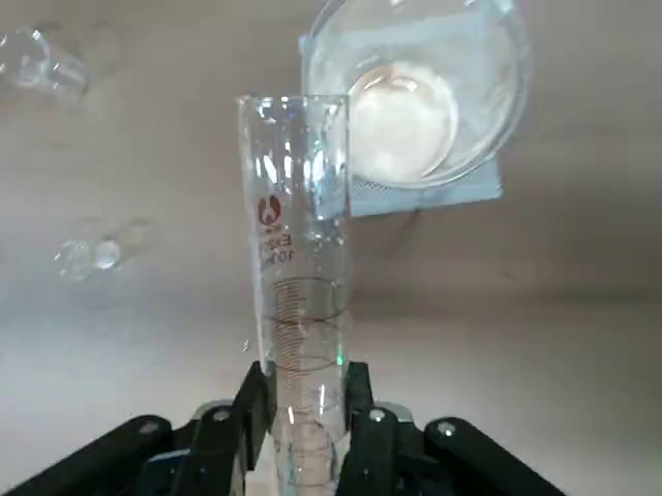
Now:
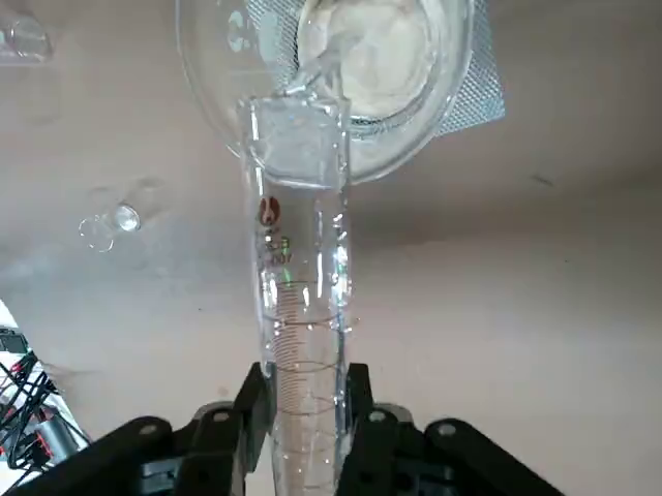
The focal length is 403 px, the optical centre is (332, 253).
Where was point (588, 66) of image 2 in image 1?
[546, 188]
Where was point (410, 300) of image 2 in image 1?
[379, 376]
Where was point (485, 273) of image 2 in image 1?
[453, 356]
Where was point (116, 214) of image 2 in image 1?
[98, 246]
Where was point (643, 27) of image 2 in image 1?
[585, 168]
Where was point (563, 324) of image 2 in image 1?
[520, 418]
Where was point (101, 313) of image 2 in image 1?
[37, 355]
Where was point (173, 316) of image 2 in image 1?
[122, 367]
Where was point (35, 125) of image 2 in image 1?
[42, 148]
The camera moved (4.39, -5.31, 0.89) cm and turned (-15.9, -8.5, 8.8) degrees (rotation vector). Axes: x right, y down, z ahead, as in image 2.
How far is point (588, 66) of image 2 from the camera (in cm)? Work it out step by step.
Same point in image 1: (546, 188)
Lens distortion: small
With the camera's turn undone = (546, 188) rotated by (15.9, 8.5, -8.8) degrees = (634, 5)
Shift in y = 5 - 66 = -61 px
Pixels from centre = 5 - 253 = -248 px
Depth = (focal length * move down - pixels from centre * move ahead) / shift = (403 * (-5.31) - (-248) * 0.89) / (-61) = (-2139.93 - (-220.72)) / (-61) = -1919.21 / (-61) = 31.5 cm
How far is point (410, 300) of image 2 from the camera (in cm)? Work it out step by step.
Same point in image 1: (379, 376)
Lens distortion: small
With the camera's turn undone = (379, 376) rotated by (15.9, 8.5, -8.8) degrees = (448, 250)
Shift in y = 250 - 300 = -50 px
Pixels from centre = 250 - 253 = -3 px
Depth = (focal length * move down - pixels from centre * move ahead) / shift = (403 * (-5.31) - (-3) * 0.89) / (-50) = (-2139.93 - (-2.67)) / (-50) = -2137.26 / (-50) = 42.7 cm
